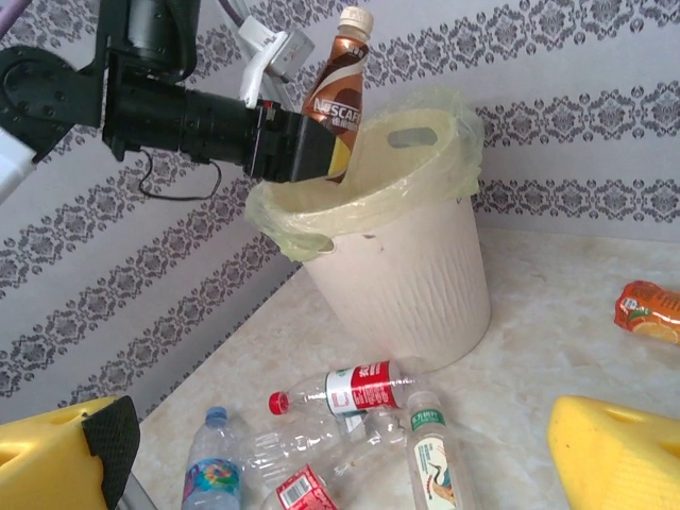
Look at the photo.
Q: on the wrist cam picture how far up or down is the brown bottle from where the fingers aim
A) 1.4 inches down B) 1.4 inches up
A: B
Q: Would you say the white cap at pixel (355, 16) is less than 7 inches from the gripper's fingertips?
A) No B) Yes
A: A
Q: Could you work out how far sideways the hand has to go to line up with the brown bottle? I need it in inches.
A: 0.3 inches left
Q: Robot, how far forward along the gripper's pointing direction is the brown bottle from your fingertips?
A) 13.3 inches B) 20.7 inches C) 32.0 inches D) 49.6 inches
A: A
